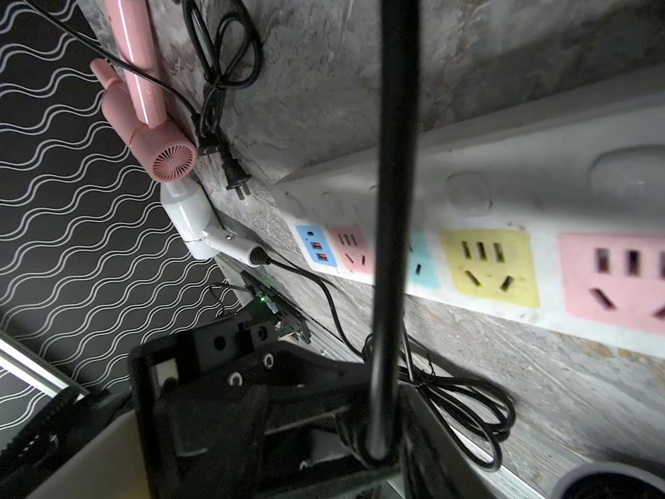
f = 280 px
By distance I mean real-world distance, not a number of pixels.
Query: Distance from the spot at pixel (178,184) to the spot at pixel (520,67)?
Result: 17.3 inches
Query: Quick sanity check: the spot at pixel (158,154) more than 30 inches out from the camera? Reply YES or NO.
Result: NO
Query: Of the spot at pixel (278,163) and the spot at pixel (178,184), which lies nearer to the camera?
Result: The spot at pixel (278,163)
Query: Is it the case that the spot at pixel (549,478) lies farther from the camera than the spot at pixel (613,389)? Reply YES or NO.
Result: YES
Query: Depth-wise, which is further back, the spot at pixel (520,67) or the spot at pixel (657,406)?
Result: The spot at pixel (657,406)
